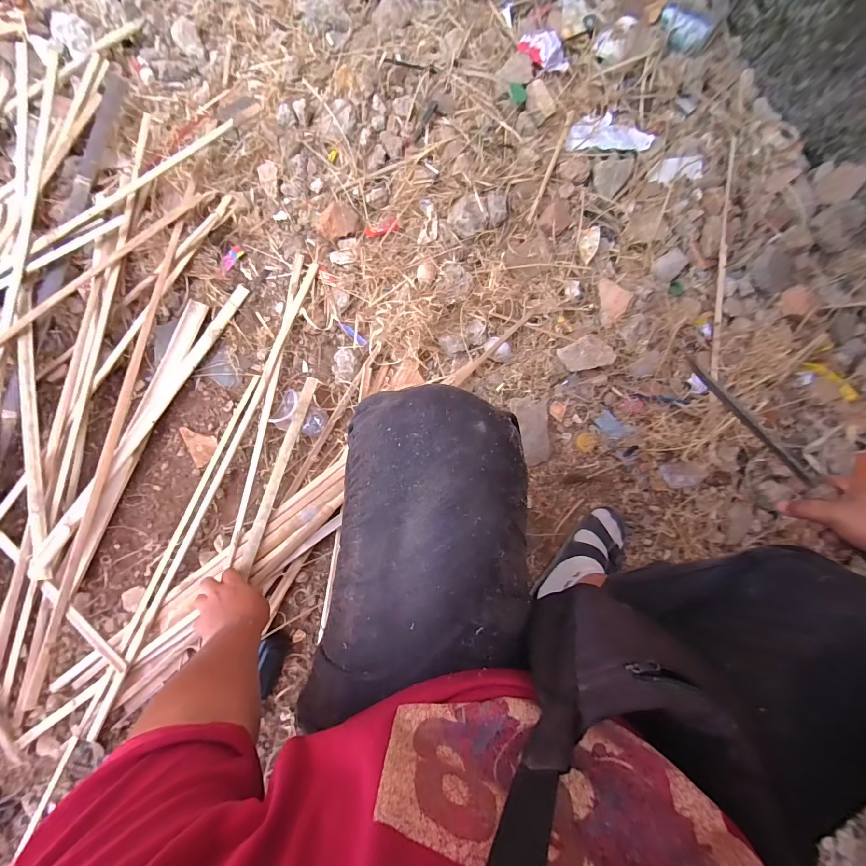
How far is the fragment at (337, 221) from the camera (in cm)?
72.3
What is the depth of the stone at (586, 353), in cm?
73.5
